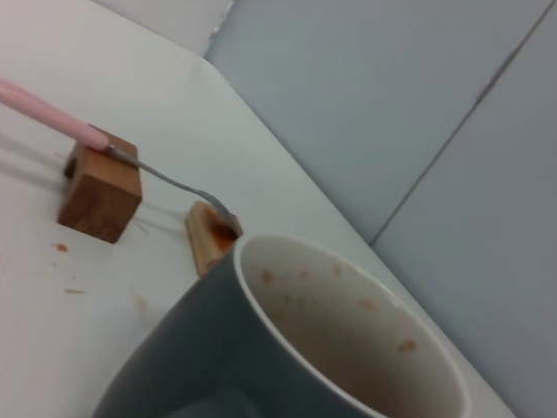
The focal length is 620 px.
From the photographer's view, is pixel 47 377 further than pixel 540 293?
No

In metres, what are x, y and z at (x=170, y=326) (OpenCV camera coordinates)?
(-0.030, 0.032, 0.172)

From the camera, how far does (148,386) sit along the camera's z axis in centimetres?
16.4

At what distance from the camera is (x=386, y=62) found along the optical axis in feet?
1.90

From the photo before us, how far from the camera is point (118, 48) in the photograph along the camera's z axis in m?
0.62

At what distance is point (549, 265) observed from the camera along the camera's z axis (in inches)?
16.77

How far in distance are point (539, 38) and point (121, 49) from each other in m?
0.39

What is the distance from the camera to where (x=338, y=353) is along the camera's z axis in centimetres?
20.5

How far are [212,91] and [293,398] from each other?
0.59 metres

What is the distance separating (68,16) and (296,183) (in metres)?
0.28

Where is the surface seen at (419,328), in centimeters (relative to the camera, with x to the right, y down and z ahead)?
(4.5, 3.8, 19.5)

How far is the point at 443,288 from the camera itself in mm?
484

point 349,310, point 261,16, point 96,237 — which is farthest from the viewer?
point 261,16

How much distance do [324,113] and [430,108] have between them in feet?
0.43

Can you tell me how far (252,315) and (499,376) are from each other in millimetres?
344

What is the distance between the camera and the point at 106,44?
60.7 centimetres

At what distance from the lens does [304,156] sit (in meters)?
0.64

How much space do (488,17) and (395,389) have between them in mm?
406

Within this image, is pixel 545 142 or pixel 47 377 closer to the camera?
pixel 47 377

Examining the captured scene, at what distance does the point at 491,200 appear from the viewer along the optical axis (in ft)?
1.54

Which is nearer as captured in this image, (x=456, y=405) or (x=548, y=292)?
(x=456, y=405)

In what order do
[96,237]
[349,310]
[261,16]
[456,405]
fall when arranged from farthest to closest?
[261,16], [96,237], [349,310], [456,405]

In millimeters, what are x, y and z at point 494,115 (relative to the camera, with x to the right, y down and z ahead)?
(169, -73, 482)
